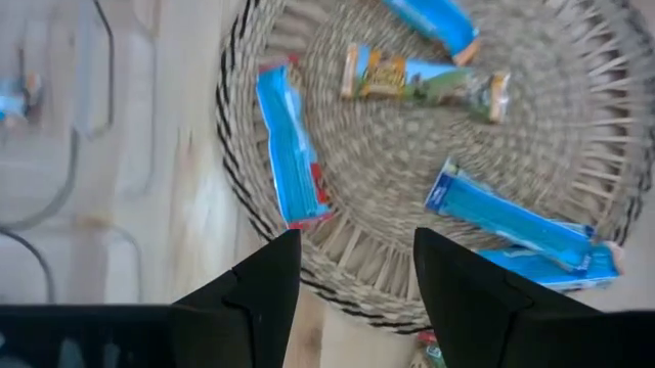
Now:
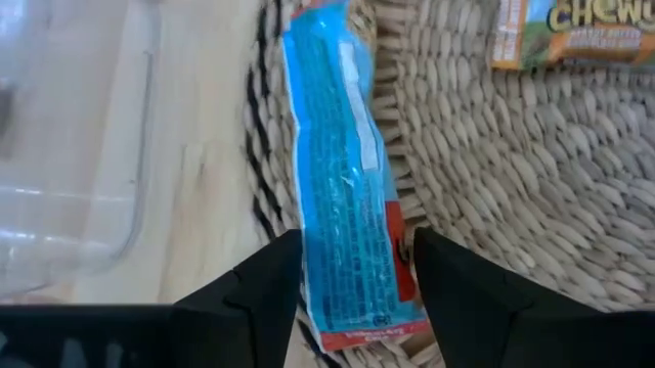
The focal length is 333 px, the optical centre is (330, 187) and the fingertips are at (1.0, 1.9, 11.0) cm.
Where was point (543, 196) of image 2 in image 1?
[362, 157]
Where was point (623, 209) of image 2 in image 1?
[393, 162]
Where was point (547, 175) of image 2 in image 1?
[364, 147]
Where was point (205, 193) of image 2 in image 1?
[193, 155]
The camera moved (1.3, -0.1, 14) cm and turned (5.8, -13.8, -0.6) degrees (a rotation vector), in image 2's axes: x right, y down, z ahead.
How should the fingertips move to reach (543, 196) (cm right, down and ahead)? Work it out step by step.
Match in image 1: (362, 157)
Lens distortion: small
Without the rotation = (362, 157) rotated by (-5.8, 13.8, 0.6) degrees = (446, 191)
Shift in x = 446 − 543 = -97 px
Pixels from centre = 446 − 330 = 116 px
Depth = (focal length × move right − pixels from centre × move ahead) ÷ shift = (333 × 1.3 − 116 × 14) ÷ (-97) = (432.9 − 1624) ÷ (-97) = -1191.1 ÷ (-97) = 12.3 cm
Right of the camera = (x − centre x) × depth ÷ focal length = (543 − 330) × 12.3 ÷ 333 = 7.9 cm
Down from the camera = (y − centre y) × depth ÷ focal length = (196 − 187) × 12.3 ÷ 333 = 0.3 cm
From the fingertips = (right, down, depth) − fingertips = (7.9, 0.3, 12.3) − (1.0, 1.9, 11.0) = (6.9, -1.6, 1.3) cm
Between the fingers? no
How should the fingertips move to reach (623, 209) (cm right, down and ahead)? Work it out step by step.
Match in image 1: (393, 162)
Lens distortion: small
Without the rotation = (393, 162) rotated by (-5.8, 13.8, 0.6) degrees = (482, 196)
Shift in x = 482 − 623 = -141 px
Pixels from centre = 482 − 330 = 152 px
Depth = (focal length × move right − pixels from centre × move ahead) ÷ shift = (333 × 1.3 − 152 × 14) ÷ (-141) = (432.9 − 2128) ÷ (-141) = -1695.1 ÷ (-141) = 12.0 cm
Right of the camera ≈ 10.7 cm
Down from the camera ≈ 0.8 cm
From the fingertips = (right, down, depth) − fingertips = (10.7, 0.8, 12.0) − (1.0, 1.9, 11.0) = (9.7, -1.1, 1.0) cm
Between the fingers? no
